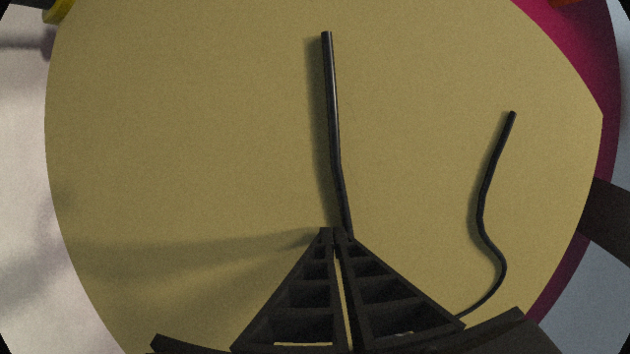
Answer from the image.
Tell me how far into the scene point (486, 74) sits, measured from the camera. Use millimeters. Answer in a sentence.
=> From the viewpoint of this photo, point (486, 74) is 101 mm away.
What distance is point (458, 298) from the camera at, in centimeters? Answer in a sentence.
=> The range from the camera to point (458, 298) is 15.3 cm.
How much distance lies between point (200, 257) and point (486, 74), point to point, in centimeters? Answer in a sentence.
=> The direct distance between point (200, 257) and point (486, 74) works out to 23.5 cm.
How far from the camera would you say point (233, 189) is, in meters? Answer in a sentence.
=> Point (233, 189) has a depth from the camera of 0.121 m.
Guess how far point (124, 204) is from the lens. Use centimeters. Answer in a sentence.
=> From the lens, point (124, 204) is about 12.5 cm away.
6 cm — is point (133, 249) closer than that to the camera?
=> No
